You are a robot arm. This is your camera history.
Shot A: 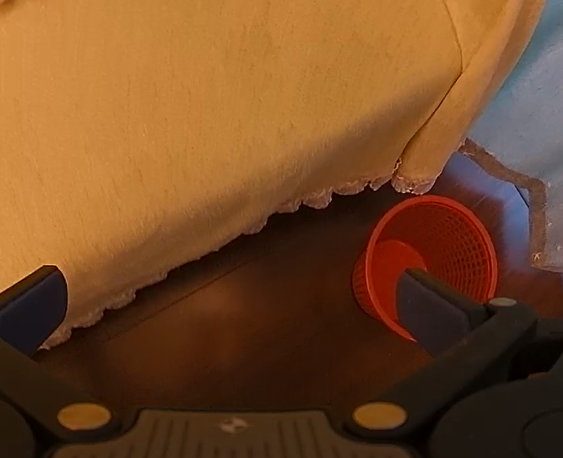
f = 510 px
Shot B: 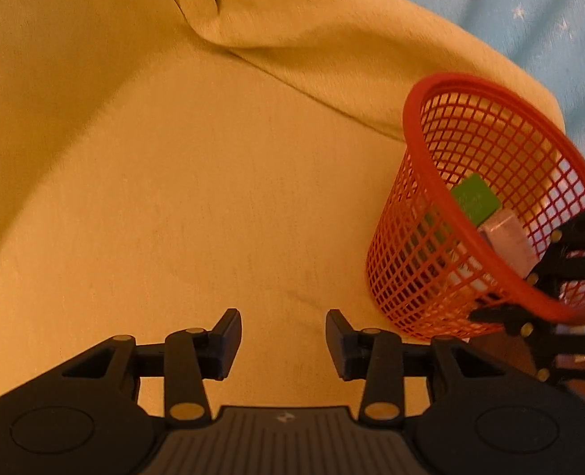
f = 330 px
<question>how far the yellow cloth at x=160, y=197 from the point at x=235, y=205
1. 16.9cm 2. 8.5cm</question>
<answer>2</answer>
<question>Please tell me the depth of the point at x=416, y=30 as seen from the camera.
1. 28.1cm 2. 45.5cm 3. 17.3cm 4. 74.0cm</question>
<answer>1</answer>
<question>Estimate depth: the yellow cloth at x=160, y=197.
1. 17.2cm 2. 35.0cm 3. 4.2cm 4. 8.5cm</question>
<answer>2</answer>
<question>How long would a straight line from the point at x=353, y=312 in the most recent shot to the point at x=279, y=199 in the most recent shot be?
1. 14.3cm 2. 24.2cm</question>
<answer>1</answer>
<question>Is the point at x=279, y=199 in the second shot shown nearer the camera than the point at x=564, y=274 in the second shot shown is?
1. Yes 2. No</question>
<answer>2</answer>
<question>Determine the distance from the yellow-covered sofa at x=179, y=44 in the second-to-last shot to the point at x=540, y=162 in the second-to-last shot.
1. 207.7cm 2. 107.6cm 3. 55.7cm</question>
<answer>3</answer>
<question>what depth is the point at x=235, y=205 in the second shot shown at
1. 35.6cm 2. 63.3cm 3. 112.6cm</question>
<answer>1</answer>
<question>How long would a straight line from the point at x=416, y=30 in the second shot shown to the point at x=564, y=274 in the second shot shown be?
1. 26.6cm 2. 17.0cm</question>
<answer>1</answer>
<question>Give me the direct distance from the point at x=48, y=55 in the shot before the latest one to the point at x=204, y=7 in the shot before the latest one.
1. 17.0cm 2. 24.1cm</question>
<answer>1</answer>
